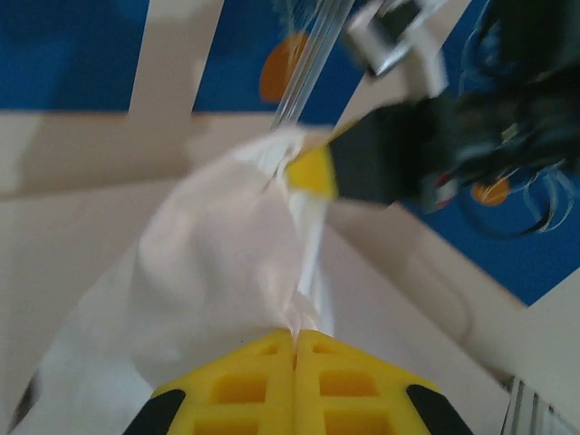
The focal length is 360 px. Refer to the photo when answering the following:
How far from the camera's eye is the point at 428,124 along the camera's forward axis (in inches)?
7.99

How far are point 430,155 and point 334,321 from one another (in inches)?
17.58

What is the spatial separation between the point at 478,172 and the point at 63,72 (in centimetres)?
50.3

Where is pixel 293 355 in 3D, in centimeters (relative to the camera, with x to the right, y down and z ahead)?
(0.1, 3.0, 7.7)

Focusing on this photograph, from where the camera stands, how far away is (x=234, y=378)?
7.2 centimetres

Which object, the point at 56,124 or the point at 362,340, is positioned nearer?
the point at 56,124

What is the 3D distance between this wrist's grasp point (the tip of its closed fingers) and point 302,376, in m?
0.026

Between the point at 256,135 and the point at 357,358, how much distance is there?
818 millimetres

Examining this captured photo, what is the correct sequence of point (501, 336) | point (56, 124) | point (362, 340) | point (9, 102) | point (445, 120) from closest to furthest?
point (445, 120), point (9, 102), point (56, 124), point (362, 340), point (501, 336)

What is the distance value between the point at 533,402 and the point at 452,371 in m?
0.177

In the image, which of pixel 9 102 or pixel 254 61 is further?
pixel 254 61

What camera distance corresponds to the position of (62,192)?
0.552 meters

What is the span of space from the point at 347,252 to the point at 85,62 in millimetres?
568

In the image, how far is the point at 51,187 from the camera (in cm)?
55.2

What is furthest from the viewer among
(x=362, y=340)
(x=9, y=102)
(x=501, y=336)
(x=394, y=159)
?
(x=501, y=336)

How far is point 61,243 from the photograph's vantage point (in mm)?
482

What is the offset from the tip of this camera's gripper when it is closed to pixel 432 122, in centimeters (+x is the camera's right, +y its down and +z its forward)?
(7.8, -8.7, 10.4)

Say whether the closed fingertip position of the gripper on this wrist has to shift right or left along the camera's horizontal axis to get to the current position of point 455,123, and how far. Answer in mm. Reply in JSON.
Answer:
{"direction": "right", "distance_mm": 88}

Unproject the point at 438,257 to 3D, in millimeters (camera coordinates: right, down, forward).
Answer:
(303, 84, 728)

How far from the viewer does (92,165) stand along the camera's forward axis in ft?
1.906

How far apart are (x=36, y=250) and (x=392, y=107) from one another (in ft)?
1.556

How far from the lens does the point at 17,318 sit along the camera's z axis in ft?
1.272

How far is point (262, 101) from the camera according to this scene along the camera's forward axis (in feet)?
2.586

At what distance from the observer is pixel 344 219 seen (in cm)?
84.1

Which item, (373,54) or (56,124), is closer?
(373,54)

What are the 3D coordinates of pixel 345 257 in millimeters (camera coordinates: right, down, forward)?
(116, 85, 748)

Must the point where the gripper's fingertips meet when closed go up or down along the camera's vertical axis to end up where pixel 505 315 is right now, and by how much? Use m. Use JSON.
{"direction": "down", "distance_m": 0.153}
